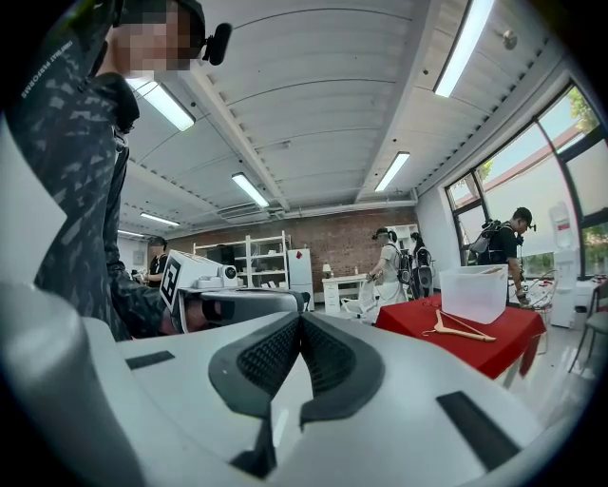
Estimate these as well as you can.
### camera to point (292, 232) distance pls
(in m)
4.25 meters

